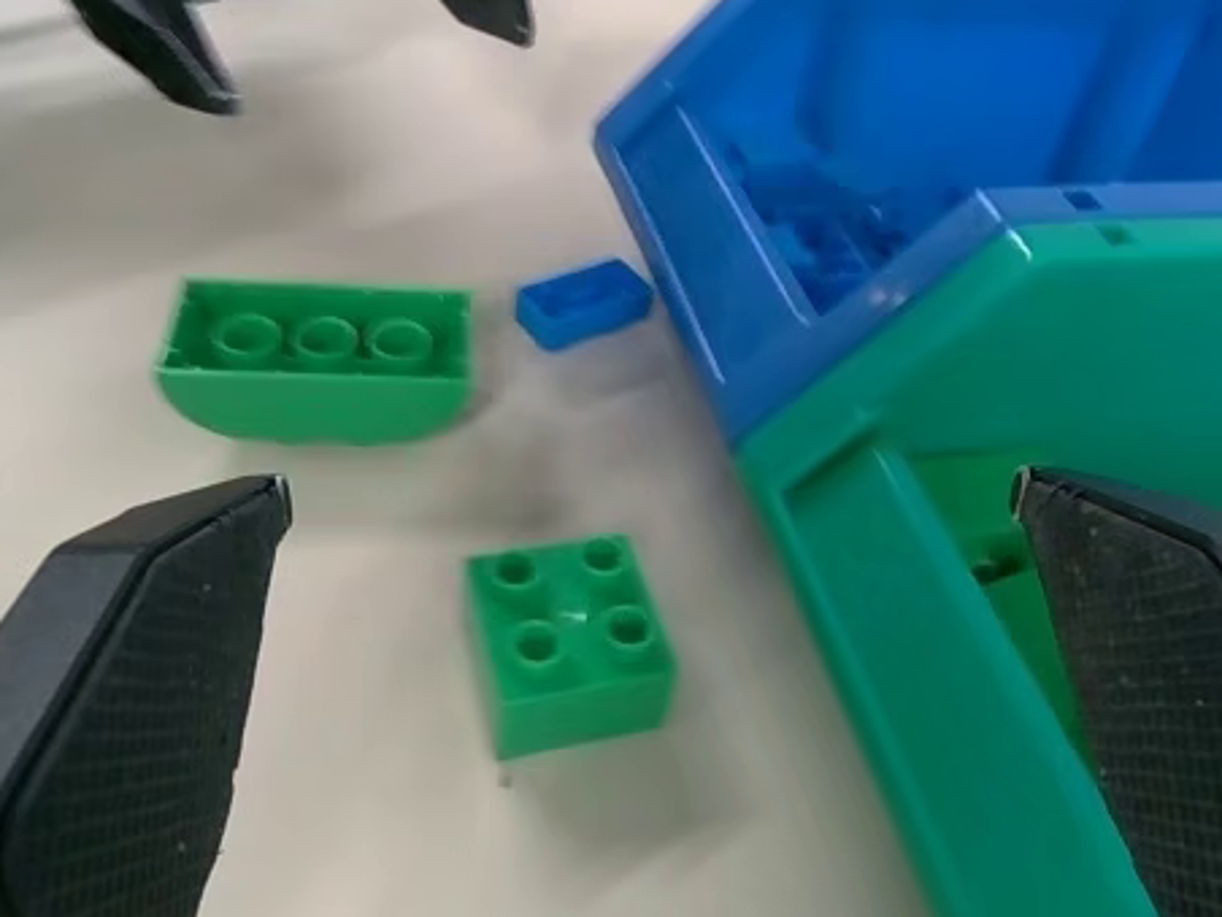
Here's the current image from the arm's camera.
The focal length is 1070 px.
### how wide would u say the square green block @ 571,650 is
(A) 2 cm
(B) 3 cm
B

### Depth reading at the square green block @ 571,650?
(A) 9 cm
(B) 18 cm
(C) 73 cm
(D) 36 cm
B

